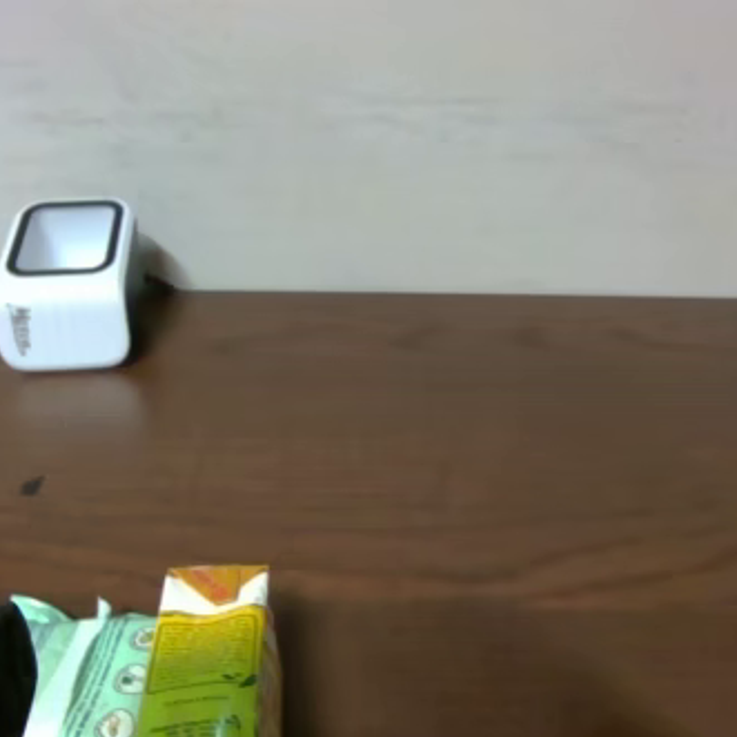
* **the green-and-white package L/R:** left
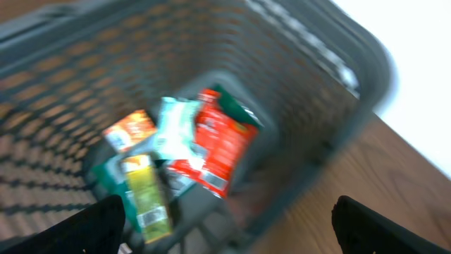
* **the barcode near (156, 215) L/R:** left
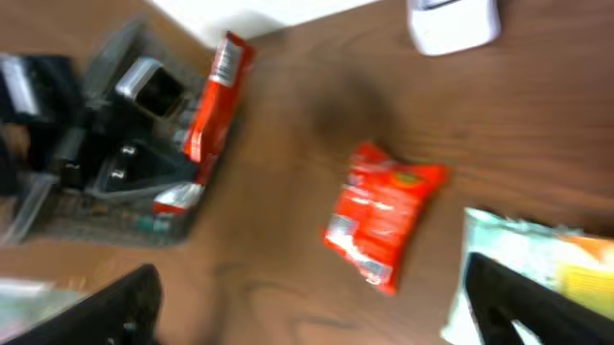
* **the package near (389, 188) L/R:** right
